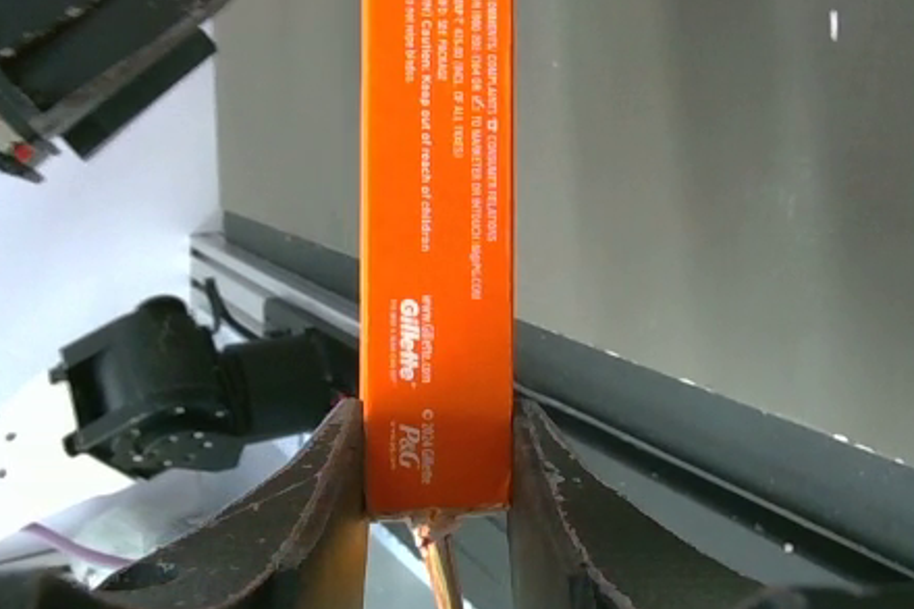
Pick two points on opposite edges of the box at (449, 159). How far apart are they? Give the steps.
Actual size ≈ 2.4 cm
Endpoints: (362, 159), (512, 159)
Size in the image = 512 − 362 = 150 px
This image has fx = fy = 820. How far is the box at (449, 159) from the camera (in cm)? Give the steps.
Distance = focal length × actual size ÷ size in the image = 820 × 2.4 ÷ 150 = 13.1 cm
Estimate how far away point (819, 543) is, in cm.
25.6
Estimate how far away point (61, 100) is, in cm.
25.3
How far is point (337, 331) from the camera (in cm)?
51.1
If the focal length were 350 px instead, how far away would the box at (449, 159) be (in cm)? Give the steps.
Distance = focal length × actual size ÷ size in the image = 350 × 2.4 ÷ 150 = 5.6 cm
